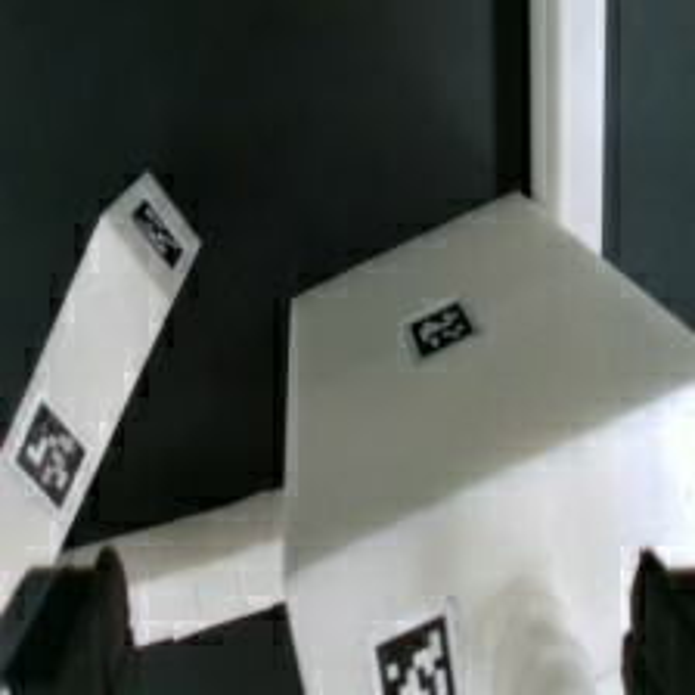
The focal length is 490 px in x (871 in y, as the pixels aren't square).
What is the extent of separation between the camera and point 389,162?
24.3 centimetres

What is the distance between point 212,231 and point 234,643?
139mm

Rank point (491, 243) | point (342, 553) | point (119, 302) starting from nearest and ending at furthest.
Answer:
point (342, 553), point (119, 302), point (491, 243)

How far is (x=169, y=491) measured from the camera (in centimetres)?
26.6

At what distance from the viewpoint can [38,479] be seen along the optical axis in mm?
197

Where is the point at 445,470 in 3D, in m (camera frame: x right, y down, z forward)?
(0.026, 0.020, 0.135)

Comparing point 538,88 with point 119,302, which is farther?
point 538,88

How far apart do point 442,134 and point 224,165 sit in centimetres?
10.6

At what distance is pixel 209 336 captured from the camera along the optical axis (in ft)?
0.826

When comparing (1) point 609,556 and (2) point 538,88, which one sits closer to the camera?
(1) point 609,556

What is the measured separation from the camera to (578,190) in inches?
8.81

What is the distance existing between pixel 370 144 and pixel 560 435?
13.8 cm

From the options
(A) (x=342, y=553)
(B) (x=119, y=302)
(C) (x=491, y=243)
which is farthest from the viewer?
(C) (x=491, y=243)

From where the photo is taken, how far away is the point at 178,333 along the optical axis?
250 mm

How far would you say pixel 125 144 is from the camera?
0.757 ft

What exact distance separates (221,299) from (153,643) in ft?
0.411

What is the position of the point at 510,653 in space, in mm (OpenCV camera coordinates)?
(40, 45, 125)

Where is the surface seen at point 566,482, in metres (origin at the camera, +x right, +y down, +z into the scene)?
(0.056, 0.021, 0.129)

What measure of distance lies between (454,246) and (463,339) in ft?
0.198

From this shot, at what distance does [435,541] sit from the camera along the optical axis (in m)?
0.130

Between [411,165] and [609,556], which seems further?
[411,165]

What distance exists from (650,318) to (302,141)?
15.3 centimetres

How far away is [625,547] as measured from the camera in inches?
5.34
